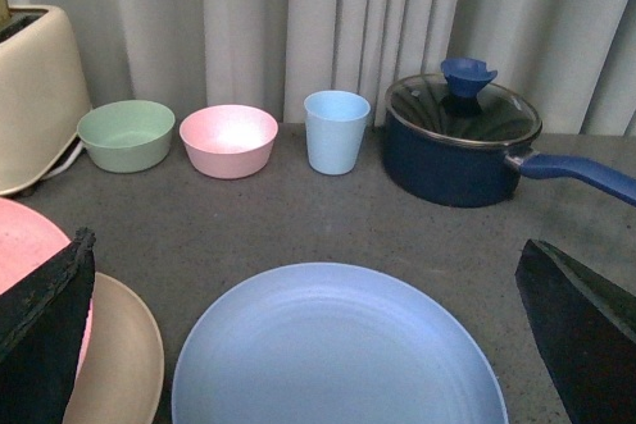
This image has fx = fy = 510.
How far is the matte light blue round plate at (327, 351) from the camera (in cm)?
36.4
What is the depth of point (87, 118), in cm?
61.7
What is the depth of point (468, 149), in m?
0.504
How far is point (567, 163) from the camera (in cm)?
46.5
